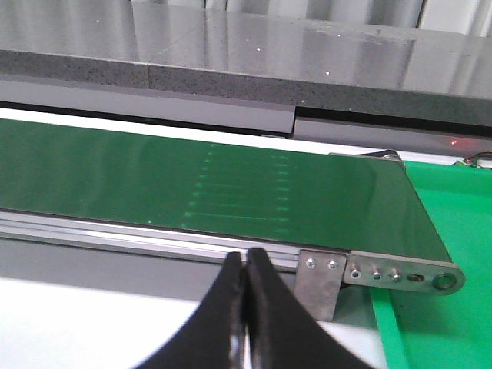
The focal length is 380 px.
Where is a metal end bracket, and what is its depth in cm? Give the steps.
Position in the image: (384, 270)
Endpoints: (345, 266), (464, 281)
Size in the image = sqrt((464 - 345)^2 + (281 - 266)^2) = 120 px
True size ≈ 8.2 cm
Distance from the camera = focal length * true size / size in the image = 380 * 8.2 / 120 = 26.0 cm
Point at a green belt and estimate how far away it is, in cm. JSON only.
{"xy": [193, 185], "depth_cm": 32.9}
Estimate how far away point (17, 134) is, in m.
0.385
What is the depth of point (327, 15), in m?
1.048
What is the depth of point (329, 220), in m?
0.301
